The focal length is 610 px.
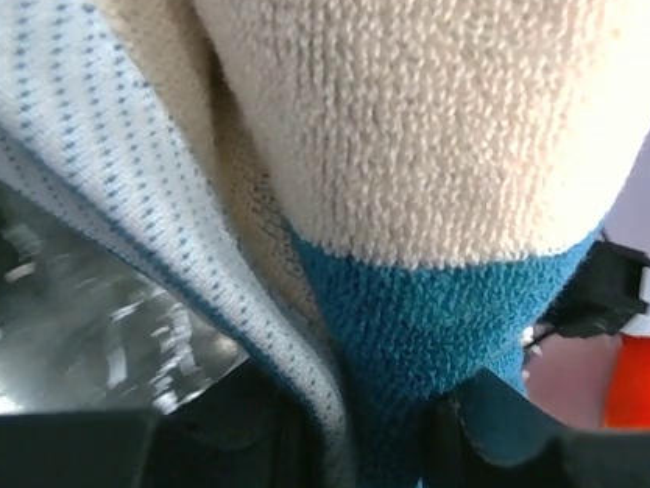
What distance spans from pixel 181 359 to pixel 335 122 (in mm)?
327

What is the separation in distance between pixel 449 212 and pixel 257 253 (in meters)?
0.030

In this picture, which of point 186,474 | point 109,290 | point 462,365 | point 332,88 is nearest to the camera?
point 186,474

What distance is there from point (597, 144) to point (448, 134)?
18 millimetres

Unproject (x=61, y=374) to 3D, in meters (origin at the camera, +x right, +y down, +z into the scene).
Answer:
(-0.133, 0.066, 0.322)

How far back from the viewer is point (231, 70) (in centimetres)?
7.1

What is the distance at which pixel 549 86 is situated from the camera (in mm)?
63

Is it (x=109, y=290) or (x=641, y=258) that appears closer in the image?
(x=109, y=290)

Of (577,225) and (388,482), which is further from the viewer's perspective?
(388,482)

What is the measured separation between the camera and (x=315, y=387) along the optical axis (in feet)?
0.280

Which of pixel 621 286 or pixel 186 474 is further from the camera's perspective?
pixel 621 286

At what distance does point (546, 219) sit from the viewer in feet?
0.238

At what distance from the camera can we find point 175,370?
0.369 m

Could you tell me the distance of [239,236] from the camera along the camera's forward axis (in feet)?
0.283

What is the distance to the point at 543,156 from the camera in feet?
0.222

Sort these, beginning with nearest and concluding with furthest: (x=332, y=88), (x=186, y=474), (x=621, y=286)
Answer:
(x=186, y=474) → (x=332, y=88) → (x=621, y=286)

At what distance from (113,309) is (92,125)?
294mm

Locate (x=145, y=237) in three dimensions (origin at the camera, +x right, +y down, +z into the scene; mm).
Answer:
(-20, -1, 72)

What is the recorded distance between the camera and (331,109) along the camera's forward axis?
0.219 ft

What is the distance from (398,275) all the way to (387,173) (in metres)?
0.014

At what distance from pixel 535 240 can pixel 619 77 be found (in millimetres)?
22

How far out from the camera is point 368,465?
0.324 ft

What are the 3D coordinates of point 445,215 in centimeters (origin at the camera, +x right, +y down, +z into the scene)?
(1.4, -0.3, 7.2)
